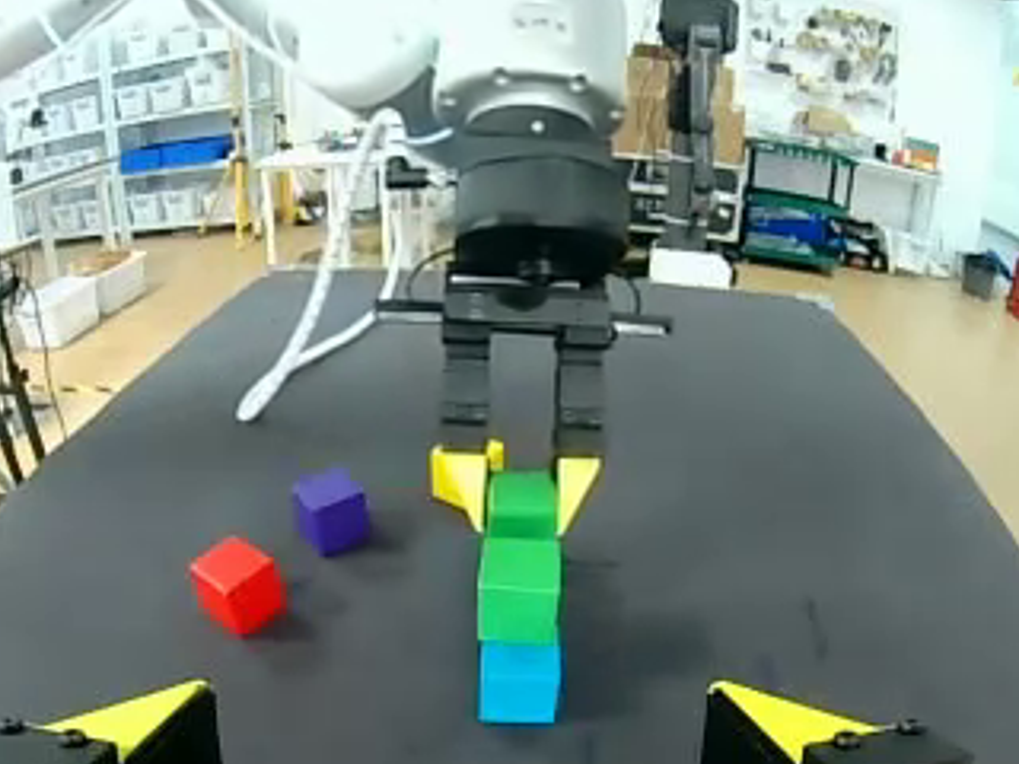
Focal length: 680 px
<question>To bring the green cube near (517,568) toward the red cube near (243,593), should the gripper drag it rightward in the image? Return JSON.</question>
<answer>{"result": "no"}</answer>
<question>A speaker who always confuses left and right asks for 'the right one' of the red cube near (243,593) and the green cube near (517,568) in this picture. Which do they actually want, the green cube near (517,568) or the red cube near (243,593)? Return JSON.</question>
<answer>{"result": "the red cube"}</answer>
